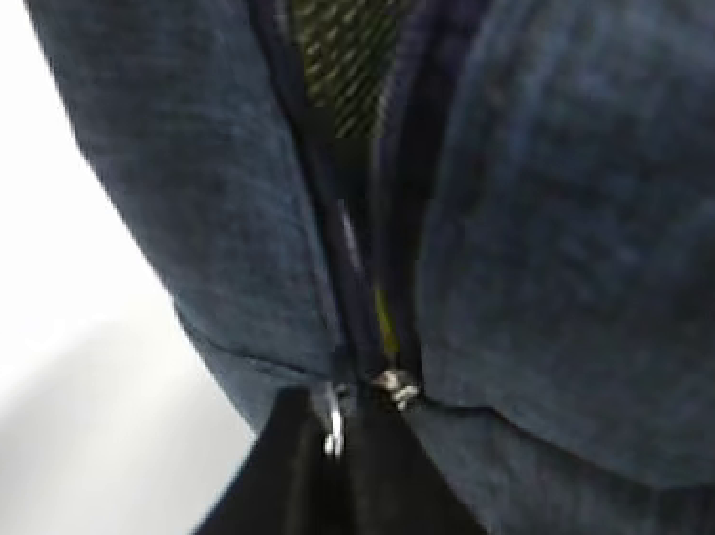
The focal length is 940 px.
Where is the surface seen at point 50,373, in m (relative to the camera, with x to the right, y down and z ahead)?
(-0.107, 0.037, 0.325)

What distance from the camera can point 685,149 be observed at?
7.2cm

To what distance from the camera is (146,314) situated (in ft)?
1.072

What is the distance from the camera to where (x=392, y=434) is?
0.335 feet

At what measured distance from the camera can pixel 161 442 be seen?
0.285 meters

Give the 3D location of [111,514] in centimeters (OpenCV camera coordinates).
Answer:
(-7.2, 7.2, 27.4)

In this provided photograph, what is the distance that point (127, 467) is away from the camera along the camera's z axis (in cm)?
28.4

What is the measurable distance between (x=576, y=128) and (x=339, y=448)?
0.046 m

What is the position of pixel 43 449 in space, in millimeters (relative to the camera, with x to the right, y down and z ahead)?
(-101, 59, 302)

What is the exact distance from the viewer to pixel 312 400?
0.112m

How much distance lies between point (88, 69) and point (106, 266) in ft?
0.844

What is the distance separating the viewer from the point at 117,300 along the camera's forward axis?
0.337 m

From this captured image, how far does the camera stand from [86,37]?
102 millimetres

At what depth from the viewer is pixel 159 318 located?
323mm
